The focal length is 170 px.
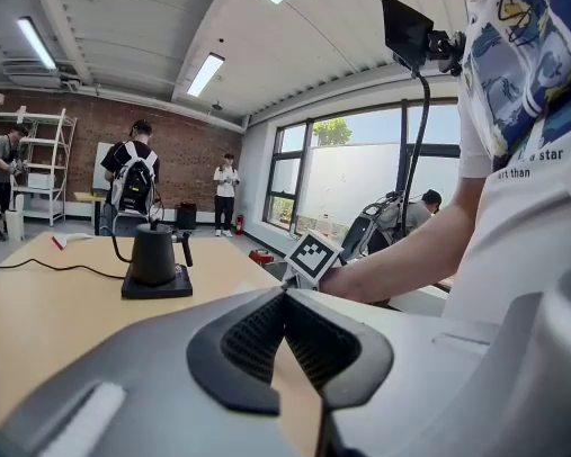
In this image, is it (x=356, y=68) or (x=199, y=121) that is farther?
(x=199, y=121)

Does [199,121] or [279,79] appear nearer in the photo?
[279,79]

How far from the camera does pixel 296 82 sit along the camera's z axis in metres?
2.050

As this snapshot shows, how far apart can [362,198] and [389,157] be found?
2.152ft

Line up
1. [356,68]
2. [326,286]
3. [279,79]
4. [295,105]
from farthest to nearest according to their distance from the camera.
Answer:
1. [295,105]
2. [279,79]
3. [356,68]
4. [326,286]

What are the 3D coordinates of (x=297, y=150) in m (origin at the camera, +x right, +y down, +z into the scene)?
(0.243, -1.488, 3.011)

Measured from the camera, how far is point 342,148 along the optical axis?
2335 mm

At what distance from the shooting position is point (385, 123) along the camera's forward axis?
72.47 inches

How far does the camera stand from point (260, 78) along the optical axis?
6.560 feet

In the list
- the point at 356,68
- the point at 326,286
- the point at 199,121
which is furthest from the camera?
the point at 199,121

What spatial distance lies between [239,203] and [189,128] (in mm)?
2058

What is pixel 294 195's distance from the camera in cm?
304.2

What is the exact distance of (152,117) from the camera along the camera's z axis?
243.2 centimetres

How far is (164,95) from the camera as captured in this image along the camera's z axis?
235.4cm

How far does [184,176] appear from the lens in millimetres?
3281

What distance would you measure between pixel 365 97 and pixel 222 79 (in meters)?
2.232

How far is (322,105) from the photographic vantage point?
2.174m

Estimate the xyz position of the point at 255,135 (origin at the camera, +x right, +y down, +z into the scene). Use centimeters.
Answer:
(-69.4, -210.9, 347.2)

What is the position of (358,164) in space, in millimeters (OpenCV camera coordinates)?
(1043, -880, 2183)

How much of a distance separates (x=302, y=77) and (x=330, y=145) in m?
1.149

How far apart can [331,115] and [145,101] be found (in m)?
3.473

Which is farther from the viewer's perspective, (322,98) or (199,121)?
(199,121)

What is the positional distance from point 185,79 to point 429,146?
3.682 meters
